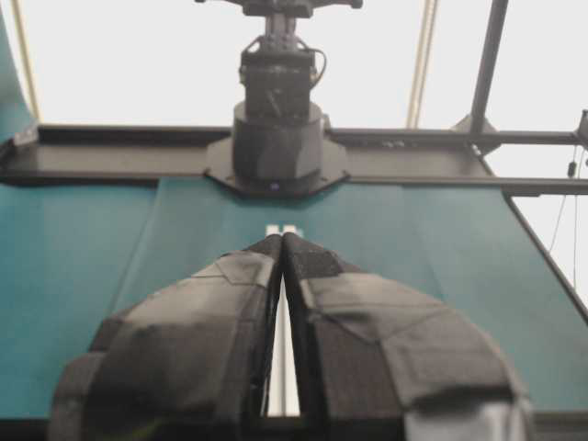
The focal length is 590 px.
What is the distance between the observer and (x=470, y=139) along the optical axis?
73.5 cm

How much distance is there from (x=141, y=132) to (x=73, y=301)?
0.321 meters

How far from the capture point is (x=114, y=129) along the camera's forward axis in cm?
70.2

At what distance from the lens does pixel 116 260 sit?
47.3 cm

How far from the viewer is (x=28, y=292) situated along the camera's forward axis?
0.437m

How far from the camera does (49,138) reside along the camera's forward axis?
0.704 metres

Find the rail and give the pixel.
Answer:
[285,354]

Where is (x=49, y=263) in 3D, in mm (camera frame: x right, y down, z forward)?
(-189, 38, 471)

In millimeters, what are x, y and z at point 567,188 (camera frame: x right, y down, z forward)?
(303, -30, 622)

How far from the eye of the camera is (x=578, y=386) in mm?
365

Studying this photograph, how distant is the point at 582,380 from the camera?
0.369 meters

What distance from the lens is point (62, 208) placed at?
55.0 cm

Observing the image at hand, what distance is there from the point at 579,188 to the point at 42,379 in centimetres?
55.0
